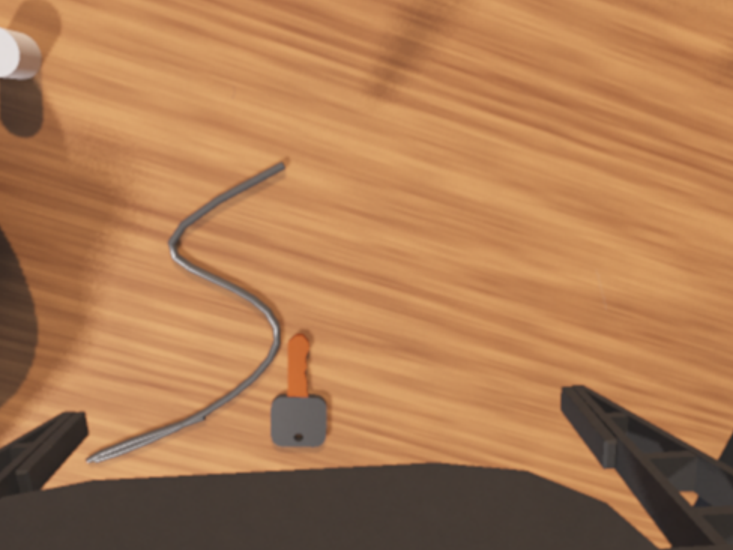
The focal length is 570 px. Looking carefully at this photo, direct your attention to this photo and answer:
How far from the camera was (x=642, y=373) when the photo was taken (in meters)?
0.238

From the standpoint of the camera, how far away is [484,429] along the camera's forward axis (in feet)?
0.795

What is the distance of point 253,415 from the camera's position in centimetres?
23.7

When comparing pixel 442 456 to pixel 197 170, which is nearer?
pixel 197 170

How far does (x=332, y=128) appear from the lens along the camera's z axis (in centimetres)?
20.6

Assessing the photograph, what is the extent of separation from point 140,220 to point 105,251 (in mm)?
19

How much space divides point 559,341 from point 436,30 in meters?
0.130

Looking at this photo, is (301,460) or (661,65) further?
(301,460)

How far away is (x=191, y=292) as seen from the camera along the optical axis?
0.725 ft

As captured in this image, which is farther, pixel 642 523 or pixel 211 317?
pixel 642 523

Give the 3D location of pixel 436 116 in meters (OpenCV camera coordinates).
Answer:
(0.025, -0.058, 0.206)

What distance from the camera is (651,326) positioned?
9.14 inches

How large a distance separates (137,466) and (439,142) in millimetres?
183

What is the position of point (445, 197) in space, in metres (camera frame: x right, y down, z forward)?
(0.030, -0.029, 0.214)

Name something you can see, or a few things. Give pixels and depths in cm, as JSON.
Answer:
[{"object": "cap", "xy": [8, 53], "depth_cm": 18.2}, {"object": "key", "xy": [298, 404], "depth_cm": 23.2}]

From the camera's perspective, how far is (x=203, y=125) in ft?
0.670

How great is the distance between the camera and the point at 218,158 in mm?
207

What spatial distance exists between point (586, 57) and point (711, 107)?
51mm
